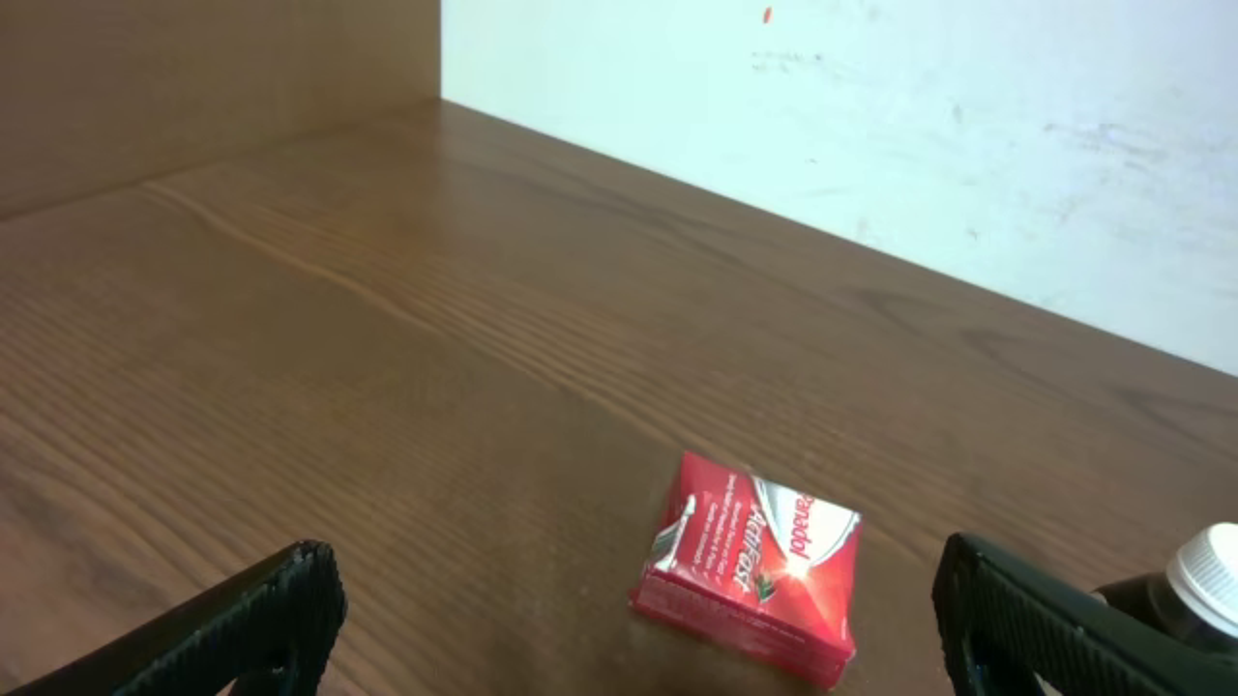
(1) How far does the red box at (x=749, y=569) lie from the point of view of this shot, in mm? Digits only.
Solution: 248
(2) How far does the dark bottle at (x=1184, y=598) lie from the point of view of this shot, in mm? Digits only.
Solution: 192
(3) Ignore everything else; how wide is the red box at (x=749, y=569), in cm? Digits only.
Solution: 7.8
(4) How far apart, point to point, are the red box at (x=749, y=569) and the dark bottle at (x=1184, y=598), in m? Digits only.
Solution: 0.136
